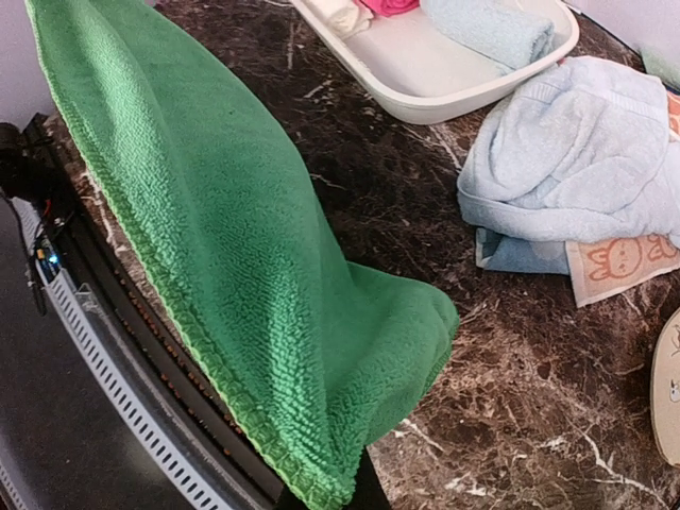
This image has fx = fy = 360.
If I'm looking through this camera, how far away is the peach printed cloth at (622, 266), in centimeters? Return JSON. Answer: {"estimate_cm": 28.7}
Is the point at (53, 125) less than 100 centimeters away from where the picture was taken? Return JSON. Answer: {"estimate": true}
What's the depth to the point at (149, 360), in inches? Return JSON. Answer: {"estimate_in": 14.5}
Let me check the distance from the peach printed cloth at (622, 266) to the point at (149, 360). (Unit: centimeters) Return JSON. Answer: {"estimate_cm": 51.9}
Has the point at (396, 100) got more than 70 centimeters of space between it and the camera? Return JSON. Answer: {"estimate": false}
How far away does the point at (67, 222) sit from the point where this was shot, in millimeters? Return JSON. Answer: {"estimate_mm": 424}
